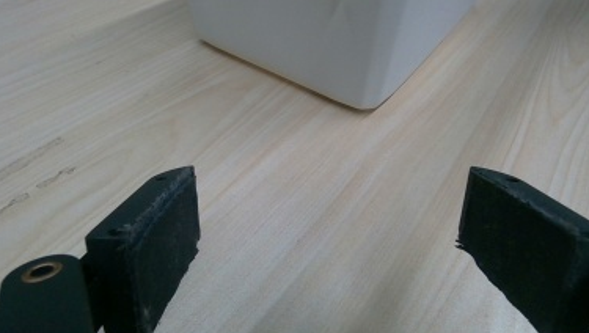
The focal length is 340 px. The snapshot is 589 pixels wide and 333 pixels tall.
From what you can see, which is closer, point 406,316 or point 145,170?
point 406,316

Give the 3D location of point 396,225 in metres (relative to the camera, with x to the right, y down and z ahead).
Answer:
(0.051, 0.030, 0.171)

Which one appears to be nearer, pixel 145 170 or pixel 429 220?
pixel 429 220

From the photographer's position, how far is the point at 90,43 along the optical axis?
0.897 ft

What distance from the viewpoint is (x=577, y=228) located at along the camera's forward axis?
6.6 centimetres

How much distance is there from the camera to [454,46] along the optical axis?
0.27 metres

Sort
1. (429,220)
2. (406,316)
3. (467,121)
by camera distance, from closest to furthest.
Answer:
(406,316) < (429,220) < (467,121)

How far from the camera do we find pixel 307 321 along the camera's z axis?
143 millimetres

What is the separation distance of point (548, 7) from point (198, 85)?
12.90 inches

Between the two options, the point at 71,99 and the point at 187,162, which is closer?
the point at 187,162

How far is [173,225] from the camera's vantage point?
0.270ft

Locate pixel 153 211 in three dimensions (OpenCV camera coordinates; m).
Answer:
(-0.030, 0.010, 0.074)

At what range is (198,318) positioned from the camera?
14.4 centimetres

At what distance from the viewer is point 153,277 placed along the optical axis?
0.238 ft

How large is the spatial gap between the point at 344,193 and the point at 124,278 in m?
0.13

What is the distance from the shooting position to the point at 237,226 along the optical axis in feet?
0.56

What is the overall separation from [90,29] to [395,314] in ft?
1.03

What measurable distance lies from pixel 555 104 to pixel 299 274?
210 mm

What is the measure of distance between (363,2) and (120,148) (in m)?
0.16

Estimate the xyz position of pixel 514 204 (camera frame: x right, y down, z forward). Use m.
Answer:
(0.052, 0.009, 0.079)

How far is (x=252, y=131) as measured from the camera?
8.35 inches

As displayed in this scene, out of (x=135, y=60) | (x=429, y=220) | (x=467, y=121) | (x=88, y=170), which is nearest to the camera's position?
(x=429, y=220)

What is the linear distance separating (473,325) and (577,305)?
0.09 metres
